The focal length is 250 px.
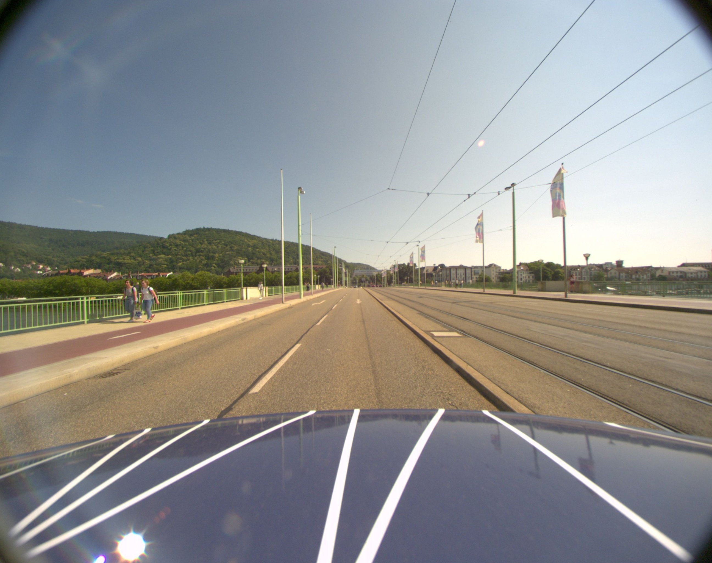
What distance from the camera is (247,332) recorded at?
9.18 metres

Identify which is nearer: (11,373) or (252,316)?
(11,373)

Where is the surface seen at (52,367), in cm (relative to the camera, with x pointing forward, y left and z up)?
(492, 600, -164)

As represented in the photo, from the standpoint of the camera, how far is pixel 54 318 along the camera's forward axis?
833cm

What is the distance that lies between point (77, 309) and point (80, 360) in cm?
570

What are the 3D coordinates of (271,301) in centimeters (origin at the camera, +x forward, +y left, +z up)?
(2126, 728, -145)

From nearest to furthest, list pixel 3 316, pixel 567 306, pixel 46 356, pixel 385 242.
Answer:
pixel 46 356 < pixel 3 316 < pixel 567 306 < pixel 385 242

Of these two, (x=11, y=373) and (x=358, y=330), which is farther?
(x=358, y=330)

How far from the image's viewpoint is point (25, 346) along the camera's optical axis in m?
6.60

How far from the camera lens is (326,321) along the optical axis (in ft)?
36.1

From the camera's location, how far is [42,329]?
8.04m

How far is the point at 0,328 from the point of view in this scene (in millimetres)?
7080

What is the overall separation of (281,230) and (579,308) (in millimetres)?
19146

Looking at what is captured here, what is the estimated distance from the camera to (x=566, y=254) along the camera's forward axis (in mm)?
18314

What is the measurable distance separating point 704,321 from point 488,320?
7982mm

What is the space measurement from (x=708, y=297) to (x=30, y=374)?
27.8 metres

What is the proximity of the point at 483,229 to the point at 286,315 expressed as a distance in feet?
87.1

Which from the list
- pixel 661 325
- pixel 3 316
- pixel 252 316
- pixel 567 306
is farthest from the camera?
pixel 567 306

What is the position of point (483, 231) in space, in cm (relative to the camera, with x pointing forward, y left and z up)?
(3030, -1532, 644)

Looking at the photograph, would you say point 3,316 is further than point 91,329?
No

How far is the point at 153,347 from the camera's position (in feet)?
20.9

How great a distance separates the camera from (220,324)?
9855 millimetres

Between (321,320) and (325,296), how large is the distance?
66.6 feet
